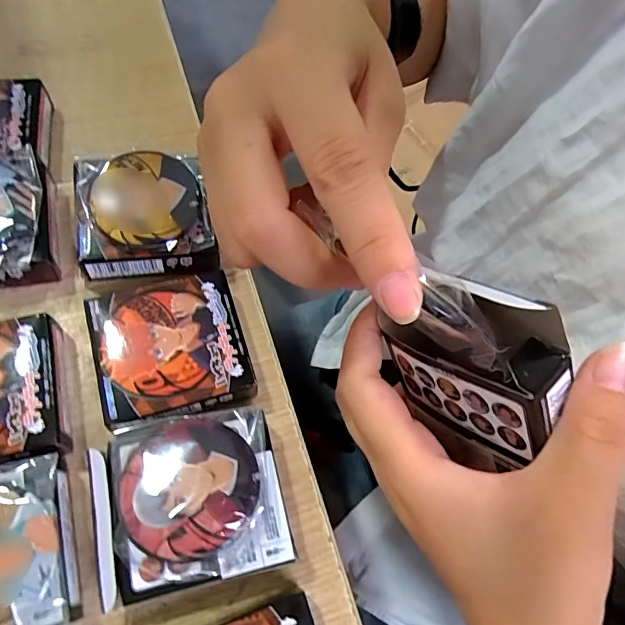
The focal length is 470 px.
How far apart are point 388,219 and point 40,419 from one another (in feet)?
0.579

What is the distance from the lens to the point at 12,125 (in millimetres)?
274

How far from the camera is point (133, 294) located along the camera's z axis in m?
0.232

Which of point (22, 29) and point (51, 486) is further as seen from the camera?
point (22, 29)

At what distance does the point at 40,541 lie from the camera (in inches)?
6.73

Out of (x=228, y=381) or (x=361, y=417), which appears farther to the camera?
(x=228, y=381)

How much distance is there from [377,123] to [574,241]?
0.127 metres

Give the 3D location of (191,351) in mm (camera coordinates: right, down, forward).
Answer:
(-58, 19, 221)

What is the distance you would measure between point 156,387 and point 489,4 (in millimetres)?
262

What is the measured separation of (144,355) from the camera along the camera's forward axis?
21.7 centimetres

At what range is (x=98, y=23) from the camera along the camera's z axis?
356 mm

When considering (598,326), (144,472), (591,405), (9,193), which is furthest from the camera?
(9,193)

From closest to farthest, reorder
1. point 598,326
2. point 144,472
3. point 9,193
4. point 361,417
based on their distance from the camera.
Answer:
point 361,417 < point 144,472 < point 598,326 < point 9,193

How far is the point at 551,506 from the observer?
0.434 feet

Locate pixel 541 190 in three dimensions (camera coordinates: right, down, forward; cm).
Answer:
(11.6, -6.1, 24.2)

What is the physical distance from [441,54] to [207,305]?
8.54 inches

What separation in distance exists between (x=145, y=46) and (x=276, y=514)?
1.113 ft

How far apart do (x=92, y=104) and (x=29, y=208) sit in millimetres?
119

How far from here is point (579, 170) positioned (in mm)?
224

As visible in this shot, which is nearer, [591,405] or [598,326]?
[591,405]

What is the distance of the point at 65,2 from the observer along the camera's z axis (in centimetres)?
36.6

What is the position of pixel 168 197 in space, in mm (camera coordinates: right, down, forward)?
(-75, -59, 246)

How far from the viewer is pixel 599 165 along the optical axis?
216 millimetres
